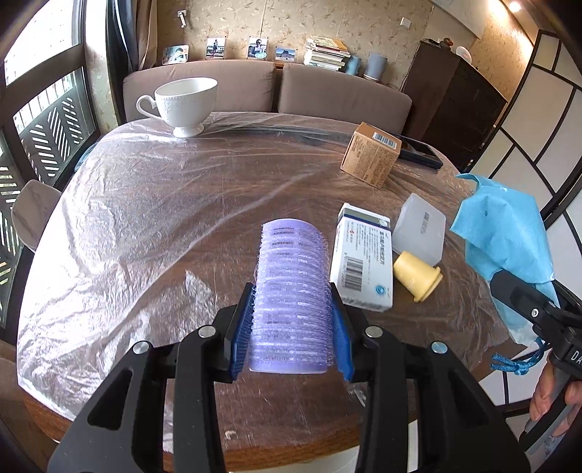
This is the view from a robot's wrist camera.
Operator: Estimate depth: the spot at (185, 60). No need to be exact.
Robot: roughly 0.95 metres
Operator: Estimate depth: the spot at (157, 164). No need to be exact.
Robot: roughly 0.22 metres
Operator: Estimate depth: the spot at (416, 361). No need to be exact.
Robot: roughly 0.06 metres
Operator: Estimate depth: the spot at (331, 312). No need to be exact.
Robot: roughly 0.09 metres
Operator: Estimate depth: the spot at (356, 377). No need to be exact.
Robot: roughly 0.07 metres
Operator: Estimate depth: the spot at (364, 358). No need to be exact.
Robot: roughly 0.07 metres
